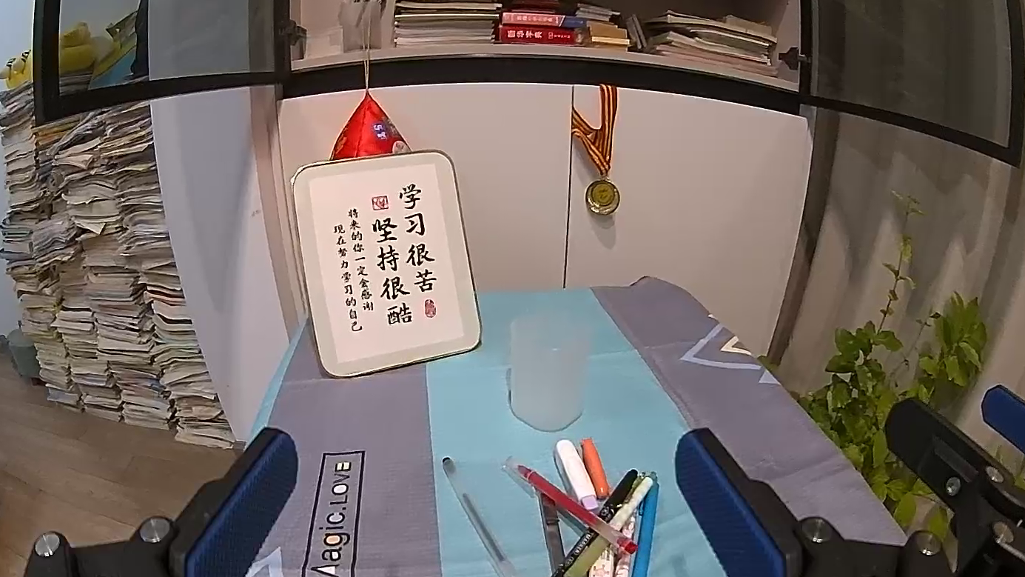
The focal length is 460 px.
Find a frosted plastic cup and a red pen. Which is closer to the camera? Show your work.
Frosted plastic cup: at (536, 369), depth ≈ 38.9 cm
Red pen: at (570, 506), depth ≈ 30.9 cm
Compare the depths: 30.9 < 38.9
Answer: red pen
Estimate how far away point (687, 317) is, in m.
0.608
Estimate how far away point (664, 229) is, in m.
0.826
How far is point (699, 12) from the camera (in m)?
0.864
